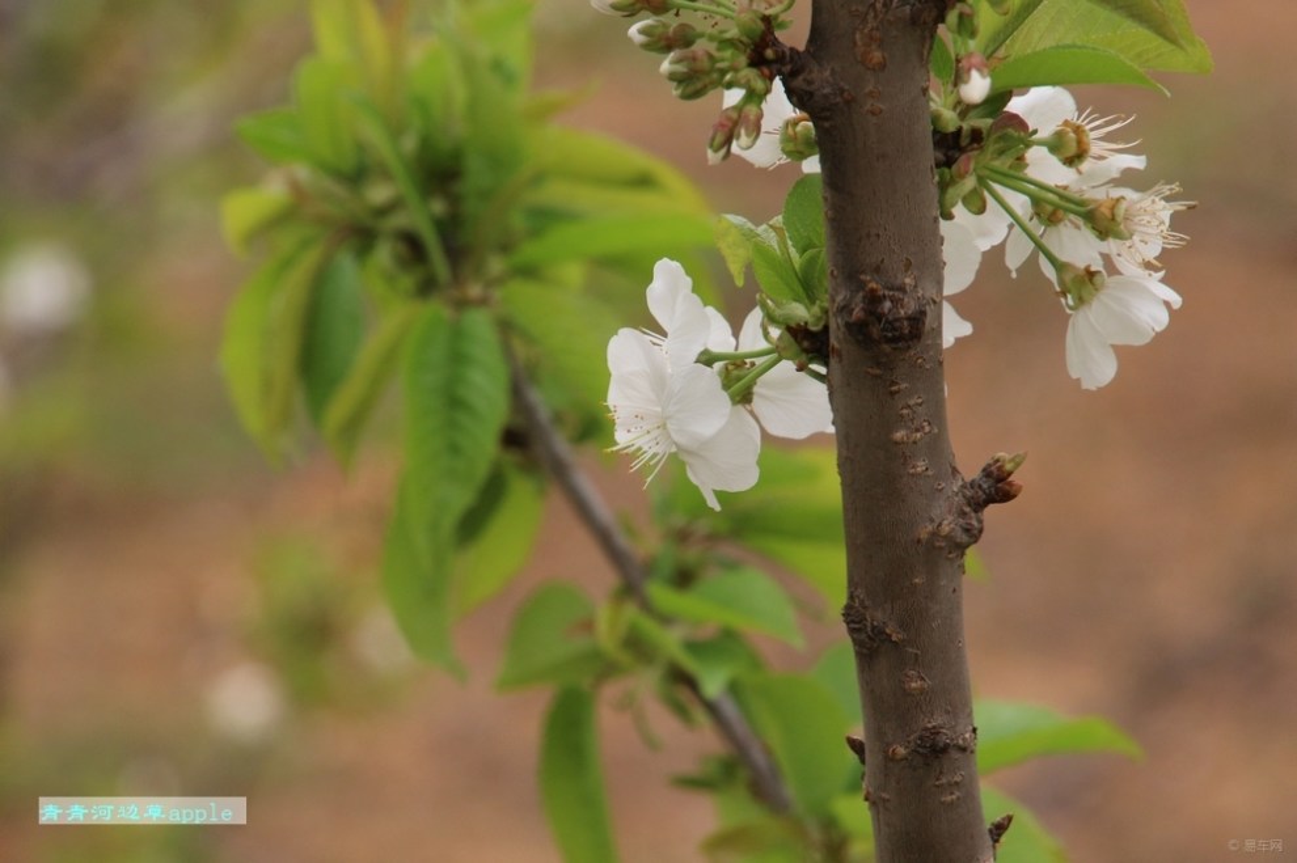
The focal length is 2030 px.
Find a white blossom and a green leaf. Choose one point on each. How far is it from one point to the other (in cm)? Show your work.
White blossom: pixel (785, 392), depth ≈ 32.6 cm
Green leaf: pixel (453, 411), depth ≈ 45.7 cm
Difference in the image plane ≈ 6.6 cm
Depth difference = 45.7 − 32.6 = 13.1 cm
Straight-line distance = √(difference in the image plane² + depth difference²) = √(6.6² + 13.1²) = 14.7 cm
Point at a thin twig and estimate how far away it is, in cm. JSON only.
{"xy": [636, 580], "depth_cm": 48.8}
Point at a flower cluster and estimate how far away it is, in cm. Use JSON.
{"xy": [1048, 219], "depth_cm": 32.6}
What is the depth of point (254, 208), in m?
0.50
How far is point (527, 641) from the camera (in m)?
0.49
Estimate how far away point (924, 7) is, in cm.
28.2
